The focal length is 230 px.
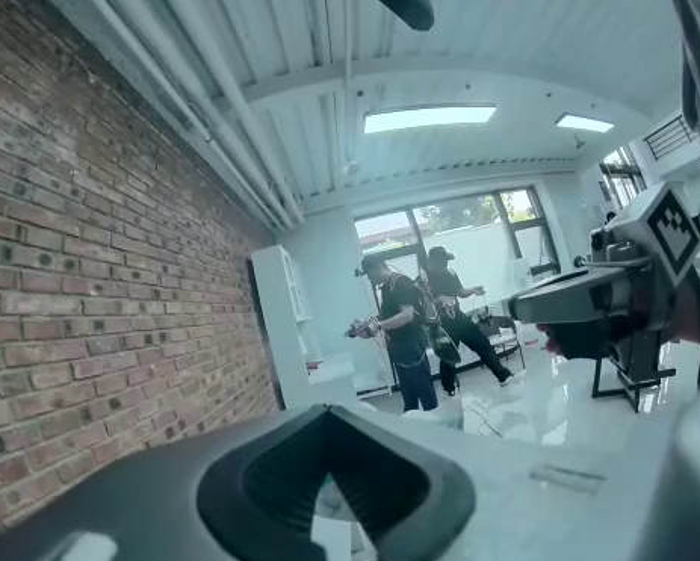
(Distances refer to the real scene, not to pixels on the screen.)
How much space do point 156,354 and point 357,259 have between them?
2455mm

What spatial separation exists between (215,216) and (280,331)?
3.100 ft

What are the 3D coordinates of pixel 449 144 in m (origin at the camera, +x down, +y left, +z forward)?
(-1.665, -1.241, 2.514)

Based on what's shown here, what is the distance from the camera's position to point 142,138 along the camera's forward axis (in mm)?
705

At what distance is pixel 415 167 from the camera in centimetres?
291.0

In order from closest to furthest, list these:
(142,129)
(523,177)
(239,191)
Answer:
(142,129) → (239,191) → (523,177)

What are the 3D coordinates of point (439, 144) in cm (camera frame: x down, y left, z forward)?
(-163.4, -109.1, 248.8)

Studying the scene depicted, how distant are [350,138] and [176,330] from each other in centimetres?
218.7

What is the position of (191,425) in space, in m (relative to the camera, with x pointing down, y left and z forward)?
(0.561, 0.603, 0.657)

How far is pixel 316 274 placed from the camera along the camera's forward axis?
2.83m

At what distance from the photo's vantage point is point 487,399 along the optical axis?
1940 millimetres

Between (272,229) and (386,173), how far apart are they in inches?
65.48

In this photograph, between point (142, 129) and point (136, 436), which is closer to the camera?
point (136, 436)

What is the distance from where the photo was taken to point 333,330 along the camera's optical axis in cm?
272.1

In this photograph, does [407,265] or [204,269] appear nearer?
[204,269]

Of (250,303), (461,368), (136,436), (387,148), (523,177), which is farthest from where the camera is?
(523,177)

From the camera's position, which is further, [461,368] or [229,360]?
[461,368]

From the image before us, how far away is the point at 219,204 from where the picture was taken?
1451 millimetres

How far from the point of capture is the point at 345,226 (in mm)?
2947

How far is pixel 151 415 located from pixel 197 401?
0.25 m

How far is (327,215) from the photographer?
2959mm

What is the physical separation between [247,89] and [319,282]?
82.73 inches

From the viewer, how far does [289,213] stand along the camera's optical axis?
2.52 metres
